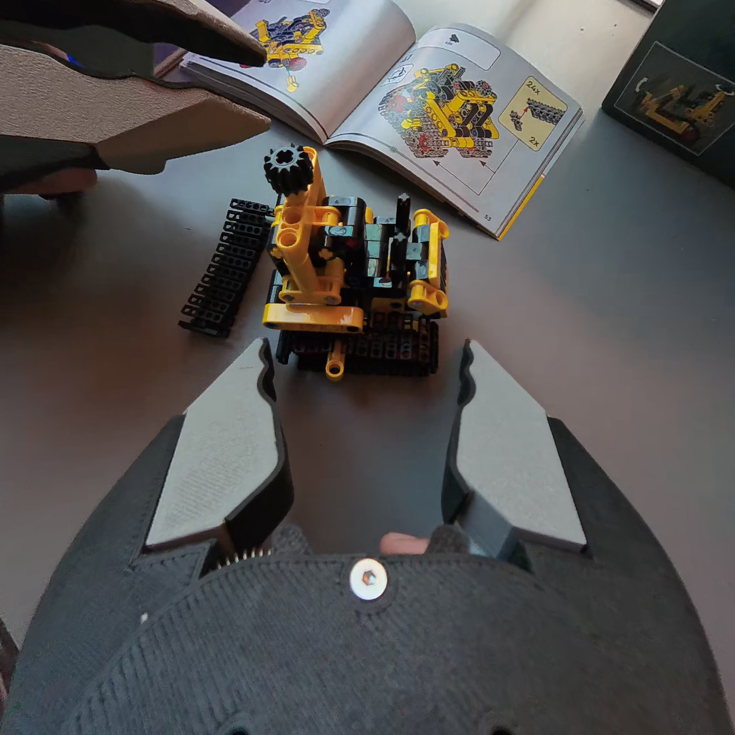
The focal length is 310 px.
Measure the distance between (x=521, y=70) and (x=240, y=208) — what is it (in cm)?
17.8

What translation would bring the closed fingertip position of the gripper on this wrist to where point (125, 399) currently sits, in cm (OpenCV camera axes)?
(-12.0, 3.0, 0.1)

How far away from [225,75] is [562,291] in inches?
9.18

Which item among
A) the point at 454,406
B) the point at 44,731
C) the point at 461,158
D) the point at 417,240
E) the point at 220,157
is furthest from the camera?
the point at 220,157

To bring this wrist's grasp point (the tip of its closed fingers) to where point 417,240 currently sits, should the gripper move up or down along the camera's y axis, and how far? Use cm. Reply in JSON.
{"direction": "up", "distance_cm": 3.4}

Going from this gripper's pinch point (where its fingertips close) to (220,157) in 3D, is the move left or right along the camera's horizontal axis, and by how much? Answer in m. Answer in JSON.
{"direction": "left", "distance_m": 0.089}

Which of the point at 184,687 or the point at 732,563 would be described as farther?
the point at 732,563

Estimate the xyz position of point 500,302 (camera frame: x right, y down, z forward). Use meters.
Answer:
(0.068, -0.033, 0.157)

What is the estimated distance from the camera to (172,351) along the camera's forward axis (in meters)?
0.159

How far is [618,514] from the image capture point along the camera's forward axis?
2.51 inches

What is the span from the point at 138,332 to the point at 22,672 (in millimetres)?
152

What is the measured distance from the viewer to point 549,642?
43 millimetres

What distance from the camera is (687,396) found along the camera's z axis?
142mm

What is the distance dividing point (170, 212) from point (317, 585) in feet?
0.690

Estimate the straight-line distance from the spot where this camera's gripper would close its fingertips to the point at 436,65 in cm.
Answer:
16.3

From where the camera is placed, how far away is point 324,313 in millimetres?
117

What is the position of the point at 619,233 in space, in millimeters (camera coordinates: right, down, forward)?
(133, -71, 163)

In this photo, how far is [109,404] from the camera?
0.153m

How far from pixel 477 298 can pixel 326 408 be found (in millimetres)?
95

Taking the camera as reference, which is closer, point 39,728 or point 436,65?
point 39,728

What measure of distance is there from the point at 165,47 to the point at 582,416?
34.7cm

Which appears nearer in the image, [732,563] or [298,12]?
[732,563]

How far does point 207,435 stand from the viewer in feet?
0.267

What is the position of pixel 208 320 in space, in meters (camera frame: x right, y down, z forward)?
(-0.076, -0.023, 0.148)

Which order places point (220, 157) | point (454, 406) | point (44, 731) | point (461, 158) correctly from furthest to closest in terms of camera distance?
point (220, 157)
point (461, 158)
point (454, 406)
point (44, 731)

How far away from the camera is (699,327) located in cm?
14.9

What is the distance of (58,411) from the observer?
154 millimetres
